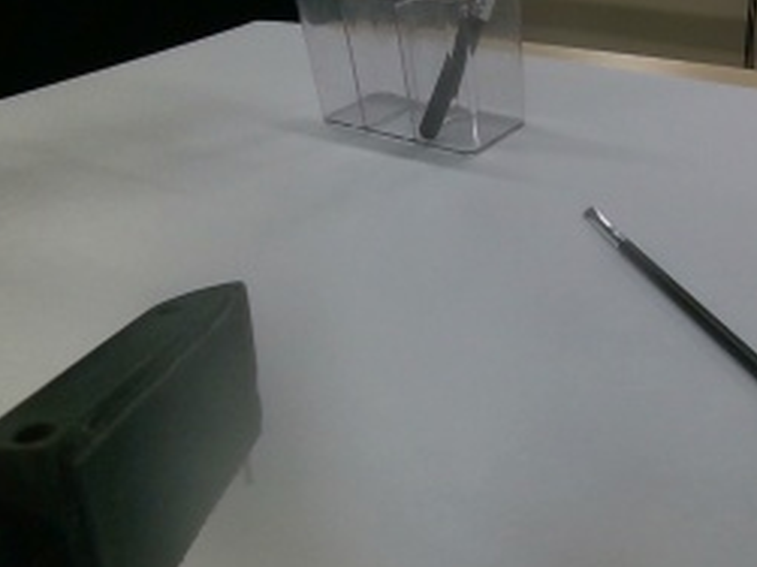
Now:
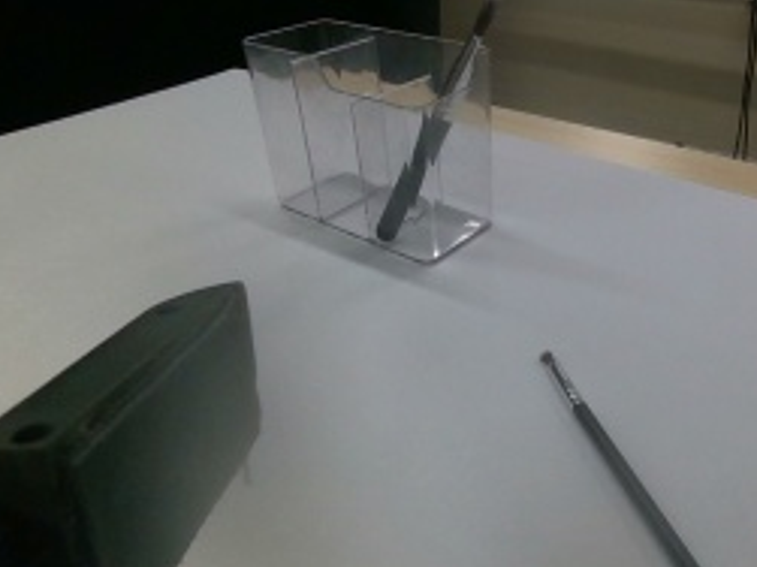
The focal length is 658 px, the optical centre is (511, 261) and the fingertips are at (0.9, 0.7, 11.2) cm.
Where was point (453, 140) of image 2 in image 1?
[486, 52]
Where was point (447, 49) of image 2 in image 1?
out of view
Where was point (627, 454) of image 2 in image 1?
[673, 276]
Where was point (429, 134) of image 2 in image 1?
[467, 27]
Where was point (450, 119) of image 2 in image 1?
[485, 17]
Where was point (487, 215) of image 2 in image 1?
[521, 116]
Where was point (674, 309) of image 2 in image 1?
[704, 173]
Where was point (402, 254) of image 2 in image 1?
[445, 148]
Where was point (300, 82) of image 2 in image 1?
out of view
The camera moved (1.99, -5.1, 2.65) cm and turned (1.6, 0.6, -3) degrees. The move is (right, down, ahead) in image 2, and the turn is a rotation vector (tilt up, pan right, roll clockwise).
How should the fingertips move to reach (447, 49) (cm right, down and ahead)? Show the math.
In image 1: out of view, so can't triangulate
Depth by eye ≈ 34.0 cm
Right of the camera = (x - centre x) · depth / focal length = (447 - 511) · 34.0 / 658 = -3.3 cm
Down from the camera = (y - centre y) · depth / focal length = (49 - 261) · 34.0 / 658 = -11.0 cm
From the fingertips = (right, down, depth) - fingertips = (-3.3, -11.0, 34.0) - (0.9, 0.7, 11.2) = (-4.2, -11.7, 22.8) cm
Between the fingers? no
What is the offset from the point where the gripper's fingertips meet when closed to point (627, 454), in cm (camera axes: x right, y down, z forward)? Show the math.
In image 1: (673, 276)
Lens distortion: small
Corrected for the turn = (673, 276) rotated by (-1.6, -0.6, 3) degrees = (664, 303)
Shift in y = 303 - 454 = -151 px
Pixels from centre = 303 - 261 = 42 px
Depth = (focal length · move down - pixels from centre · move ahead) / shift = (658 · (-5.1) - 42 · 2.65) / (-151) = (-3355.8 - 111.3) / (-151) = -3467.1 / (-151) = 23.0 cm
Right of the camera = (x - centre x) · depth / focal length = (627 - 511) · 23.0 / 658 = 4.1 cm
Down from the camera = (y - centre y) · depth / focal length = (454 - 261) · 23.0 / 658 = 6.7 cm
From the fingertips = (right, down, depth) - fingertips = (4.1, 6.7, 23.0) - (0.9, 0.7, 11.2) = (3.2, 6.0, 11.8) cm
Between the fingers? no
